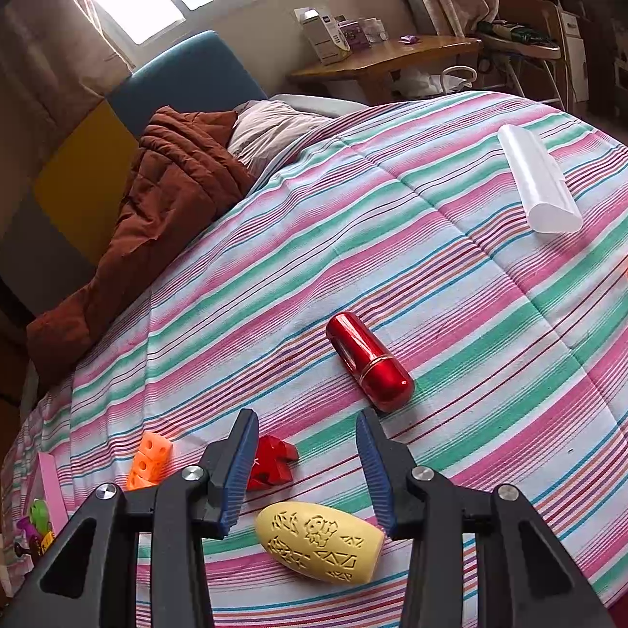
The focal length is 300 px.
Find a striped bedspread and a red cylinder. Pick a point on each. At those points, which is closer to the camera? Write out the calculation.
Striped bedspread: pixel (558, 387), depth ≈ 12.5 cm
Red cylinder: pixel (384, 380), depth ≈ 15.8 cm
Depths: 12.5 < 15.8
Answer: striped bedspread
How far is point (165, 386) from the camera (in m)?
0.27
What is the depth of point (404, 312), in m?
0.20
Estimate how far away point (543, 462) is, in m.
0.11
